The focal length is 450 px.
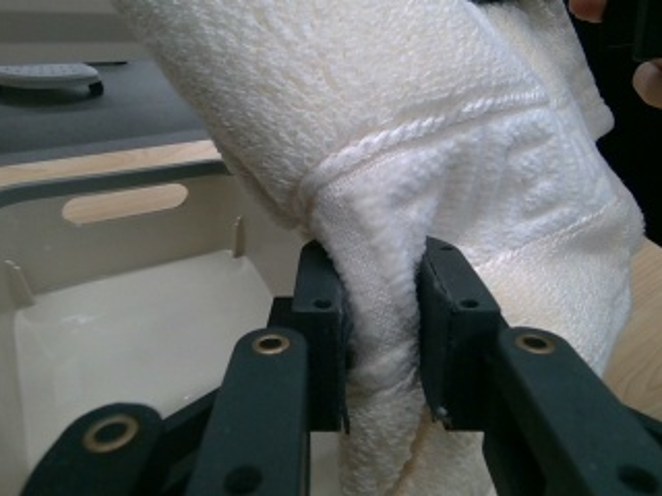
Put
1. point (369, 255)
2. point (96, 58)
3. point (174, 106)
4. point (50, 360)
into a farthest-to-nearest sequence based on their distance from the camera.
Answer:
point (174, 106)
point (96, 58)
point (50, 360)
point (369, 255)

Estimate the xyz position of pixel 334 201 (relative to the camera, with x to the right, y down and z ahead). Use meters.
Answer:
(0.001, -0.009, 0.088)

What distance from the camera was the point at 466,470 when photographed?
93mm

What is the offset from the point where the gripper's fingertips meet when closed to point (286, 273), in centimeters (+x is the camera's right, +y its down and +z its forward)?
(-4.4, 1.3, 22.7)

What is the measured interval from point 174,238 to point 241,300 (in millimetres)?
72

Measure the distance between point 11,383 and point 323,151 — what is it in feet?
0.871

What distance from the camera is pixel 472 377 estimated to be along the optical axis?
7.9cm

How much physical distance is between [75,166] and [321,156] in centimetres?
44.3

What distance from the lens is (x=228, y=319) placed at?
333 mm

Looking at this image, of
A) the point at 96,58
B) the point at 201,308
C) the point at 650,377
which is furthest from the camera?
the point at 96,58

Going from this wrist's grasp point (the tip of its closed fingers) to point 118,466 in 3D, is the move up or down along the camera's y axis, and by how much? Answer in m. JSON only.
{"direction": "down", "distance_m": 0.019}

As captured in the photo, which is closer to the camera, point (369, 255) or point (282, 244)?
point (369, 255)

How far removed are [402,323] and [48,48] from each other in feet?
4.726

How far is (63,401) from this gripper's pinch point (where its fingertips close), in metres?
0.244

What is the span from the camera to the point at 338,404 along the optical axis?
0.261 ft

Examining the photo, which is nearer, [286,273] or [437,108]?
[437,108]

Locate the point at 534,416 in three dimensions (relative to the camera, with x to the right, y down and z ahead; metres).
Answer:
(0.026, 0.022, 0.057)

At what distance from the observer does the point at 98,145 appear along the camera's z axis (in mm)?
1486

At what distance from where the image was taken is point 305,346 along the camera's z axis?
0.070 meters

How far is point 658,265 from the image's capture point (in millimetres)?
501

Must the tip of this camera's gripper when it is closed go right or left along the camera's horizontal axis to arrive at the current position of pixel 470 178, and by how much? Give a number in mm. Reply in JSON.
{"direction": "right", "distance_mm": 23}

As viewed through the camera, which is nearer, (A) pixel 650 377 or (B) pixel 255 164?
(B) pixel 255 164

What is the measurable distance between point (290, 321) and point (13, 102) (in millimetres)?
1958

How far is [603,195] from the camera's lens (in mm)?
135

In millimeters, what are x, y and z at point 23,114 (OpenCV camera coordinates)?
(-1069, -465, 1540)

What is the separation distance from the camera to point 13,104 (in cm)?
157.6

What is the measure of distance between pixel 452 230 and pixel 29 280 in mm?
309
